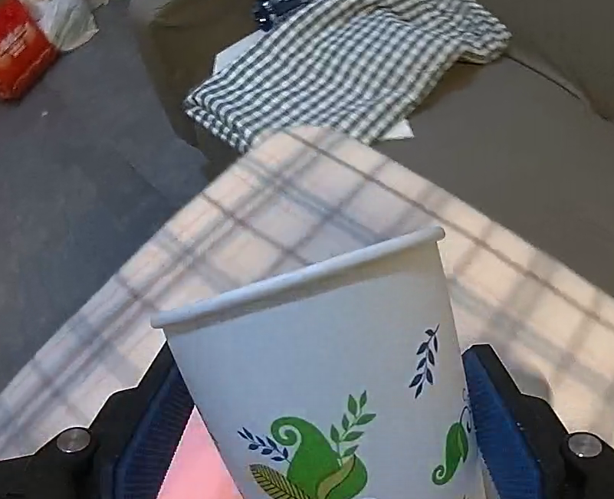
1. Estimate the real-world distance between the point at (238,336) and the point at (273,9). Tell me briefly.
Estimated: 31.0 inches.
2. I'm trying to figure out if the point at (555,61) or the point at (122,274) is closer to the camera. Which? Answer in a sentence.
Pretty sure it's the point at (122,274).
3. Of the two, the point at (600,394) and the point at (6,344), which is closest to the camera? Answer in a sentence.
The point at (600,394) is nearer the lens.
4. In three-dimensional space, how far apart are the point at (501,323) and the point at (600,394)? Answer in a sentence.
That's roughly 3.6 inches.
5. What's the straight distance from the point at (122,274) over to the point at (6,344)? Tell me briefly.
Close to 28.0 inches.
6. In this picture, how far from the camera is the point at (238,336)? Answer in a sentence.
The camera is 3.0 inches from the point at (238,336).
